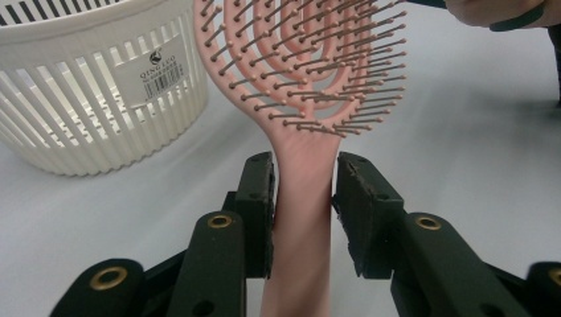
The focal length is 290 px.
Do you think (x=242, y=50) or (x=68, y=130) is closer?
(x=242, y=50)

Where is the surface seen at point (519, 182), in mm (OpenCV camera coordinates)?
(170, 17, 203)

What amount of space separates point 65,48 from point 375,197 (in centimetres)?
15.1

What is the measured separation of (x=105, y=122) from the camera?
6.62 inches

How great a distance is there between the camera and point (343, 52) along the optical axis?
106 mm

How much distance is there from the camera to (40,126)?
15.7 cm

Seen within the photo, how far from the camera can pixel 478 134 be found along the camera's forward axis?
0.237 meters

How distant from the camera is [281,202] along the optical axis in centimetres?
9.1

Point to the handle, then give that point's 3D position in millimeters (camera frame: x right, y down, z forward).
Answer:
(302, 218), at (7, 18, 89)

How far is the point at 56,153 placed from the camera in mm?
175

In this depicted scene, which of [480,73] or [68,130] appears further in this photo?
[480,73]

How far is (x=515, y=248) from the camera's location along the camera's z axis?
170mm

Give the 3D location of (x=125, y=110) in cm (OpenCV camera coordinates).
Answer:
(-9.4, -2.9, 17.3)

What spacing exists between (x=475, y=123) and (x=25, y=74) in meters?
0.313

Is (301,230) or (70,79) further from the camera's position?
(70,79)

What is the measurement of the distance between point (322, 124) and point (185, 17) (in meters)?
0.142

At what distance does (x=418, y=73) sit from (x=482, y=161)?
0.122m

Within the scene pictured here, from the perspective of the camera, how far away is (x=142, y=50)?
0.160 meters
